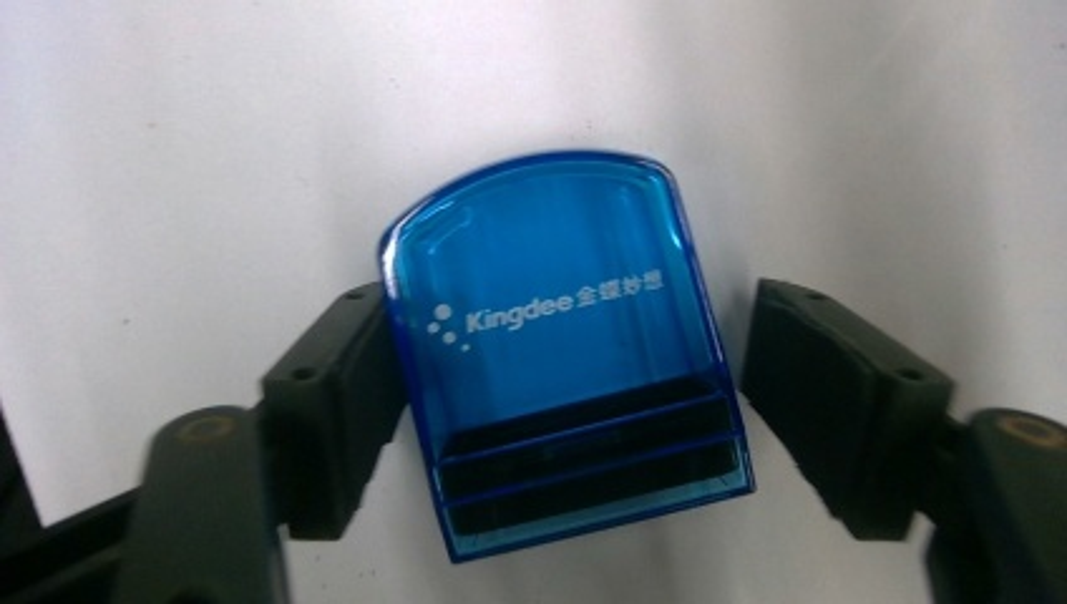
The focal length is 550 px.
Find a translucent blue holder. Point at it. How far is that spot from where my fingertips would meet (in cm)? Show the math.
Where the fingertips would meet: pixel (575, 333), depth ≈ 11.2 cm
Translucent blue holder: pixel (572, 388), depth ≈ 9.4 cm
Forward = object depth − fingertip depth = 9.4 − 11.2 = -1.8 cm
Right of the fingertips ≈ -0.2 cm
Down from the fingertips ≈ 0.8 cm
Total distance = √(forward² + right² + down²) = √((-1.8)² + (-0.2)² + 0.8²) = 2.0 cm
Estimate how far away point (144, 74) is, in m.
0.100
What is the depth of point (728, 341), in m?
0.108
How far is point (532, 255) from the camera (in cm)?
9.3
